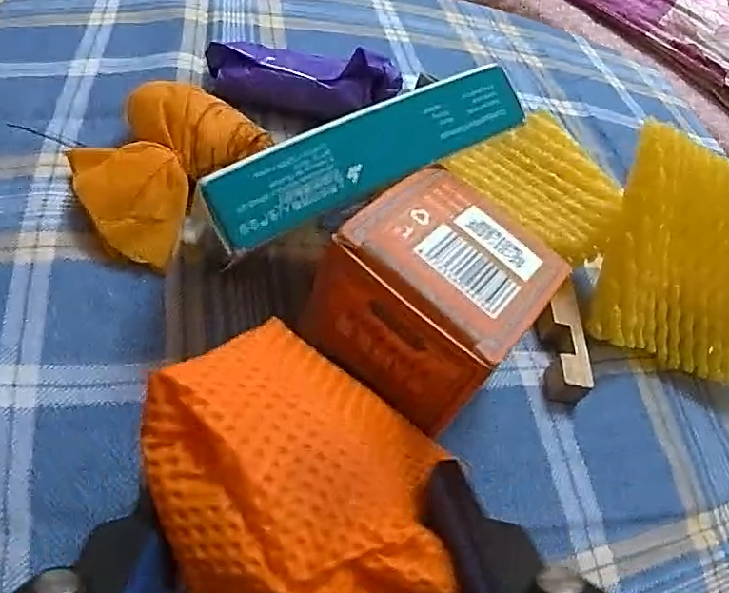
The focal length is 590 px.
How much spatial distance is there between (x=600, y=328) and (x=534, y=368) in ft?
0.086

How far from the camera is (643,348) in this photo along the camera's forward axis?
197 mm

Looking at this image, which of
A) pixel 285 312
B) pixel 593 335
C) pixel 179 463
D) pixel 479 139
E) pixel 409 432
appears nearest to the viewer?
pixel 179 463

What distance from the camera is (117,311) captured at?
0.152 m

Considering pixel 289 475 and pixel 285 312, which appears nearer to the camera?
pixel 289 475

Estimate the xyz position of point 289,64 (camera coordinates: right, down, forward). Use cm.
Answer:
(-2.7, -8.8, 20.8)

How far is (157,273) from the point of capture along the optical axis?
163mm

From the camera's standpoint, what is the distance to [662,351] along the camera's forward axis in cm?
18.5

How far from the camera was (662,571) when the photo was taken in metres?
0.146

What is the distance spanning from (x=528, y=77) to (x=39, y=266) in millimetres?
264

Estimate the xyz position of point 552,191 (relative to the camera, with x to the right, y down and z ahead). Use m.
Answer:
(0.065, -0.036, 0.194)

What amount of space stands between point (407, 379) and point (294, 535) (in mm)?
51

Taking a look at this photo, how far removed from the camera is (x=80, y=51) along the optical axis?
0.221m

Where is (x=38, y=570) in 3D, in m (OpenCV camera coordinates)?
(-0.073, 0.062, 0.107)

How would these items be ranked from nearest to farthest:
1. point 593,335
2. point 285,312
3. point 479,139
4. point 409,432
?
point 409,432, point 479,139, point 285,312, point 593,335

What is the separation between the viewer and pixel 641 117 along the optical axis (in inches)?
12.49

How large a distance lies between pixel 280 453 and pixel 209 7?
0.256 meters

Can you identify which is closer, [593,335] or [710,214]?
[710,214]

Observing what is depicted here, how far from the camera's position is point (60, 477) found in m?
0.121

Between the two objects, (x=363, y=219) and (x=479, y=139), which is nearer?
(x=363, y=219)

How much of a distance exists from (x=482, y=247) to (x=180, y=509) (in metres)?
0.083

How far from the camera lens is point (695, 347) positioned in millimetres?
185

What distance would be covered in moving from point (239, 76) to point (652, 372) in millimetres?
185
